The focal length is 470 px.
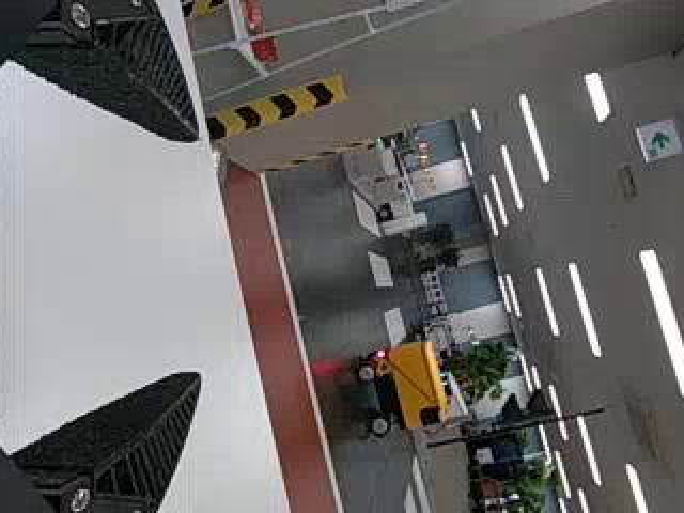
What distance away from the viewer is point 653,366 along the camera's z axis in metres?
4.203

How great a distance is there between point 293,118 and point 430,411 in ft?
9.430

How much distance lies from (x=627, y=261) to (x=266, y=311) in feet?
11.286

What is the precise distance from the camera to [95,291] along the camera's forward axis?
14.12 inches

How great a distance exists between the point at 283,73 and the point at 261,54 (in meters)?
0.153

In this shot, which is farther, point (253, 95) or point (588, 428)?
point (588, 428)

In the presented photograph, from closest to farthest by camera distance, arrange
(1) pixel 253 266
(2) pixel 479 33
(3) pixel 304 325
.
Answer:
(2) pixel 479 33
(1) pixel 253 266
(3) pixel 304 325

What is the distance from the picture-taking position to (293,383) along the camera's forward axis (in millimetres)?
2855

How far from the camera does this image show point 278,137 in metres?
2.619

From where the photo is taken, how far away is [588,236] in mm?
5051

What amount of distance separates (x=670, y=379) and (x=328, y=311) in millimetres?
3108

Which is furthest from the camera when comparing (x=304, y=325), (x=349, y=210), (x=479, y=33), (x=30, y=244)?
(x=349, y=210)

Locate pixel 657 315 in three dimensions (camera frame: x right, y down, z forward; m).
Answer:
(2.747, 0.514, 3.793)

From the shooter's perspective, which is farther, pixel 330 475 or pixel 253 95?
pixel 330 475

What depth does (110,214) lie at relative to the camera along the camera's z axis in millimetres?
397

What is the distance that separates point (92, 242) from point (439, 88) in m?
2.355

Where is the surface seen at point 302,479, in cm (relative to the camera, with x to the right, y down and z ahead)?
(-21.4, 123.8, 259.5)

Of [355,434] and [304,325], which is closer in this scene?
[304,325]

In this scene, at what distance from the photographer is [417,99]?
249.6 centimetres

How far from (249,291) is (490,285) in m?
11.966

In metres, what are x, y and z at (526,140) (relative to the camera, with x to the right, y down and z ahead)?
(2.817, -1.775, 6.818)

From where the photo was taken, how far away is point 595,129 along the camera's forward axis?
407.7 centimetres

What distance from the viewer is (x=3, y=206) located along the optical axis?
12.03 inches
